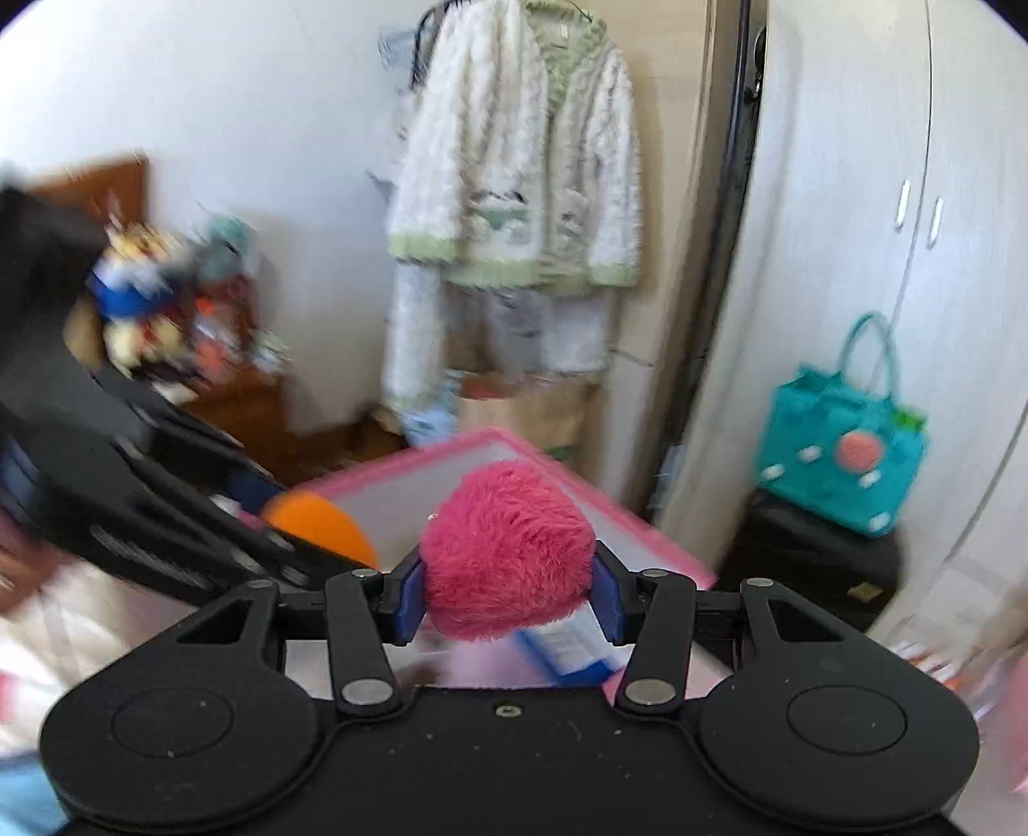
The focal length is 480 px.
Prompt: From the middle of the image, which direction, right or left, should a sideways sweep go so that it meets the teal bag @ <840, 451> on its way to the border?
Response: Right

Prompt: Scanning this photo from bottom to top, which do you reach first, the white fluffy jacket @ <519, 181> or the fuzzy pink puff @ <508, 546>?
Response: The fuzzy pink puff

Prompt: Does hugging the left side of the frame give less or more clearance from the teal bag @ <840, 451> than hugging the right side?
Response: More

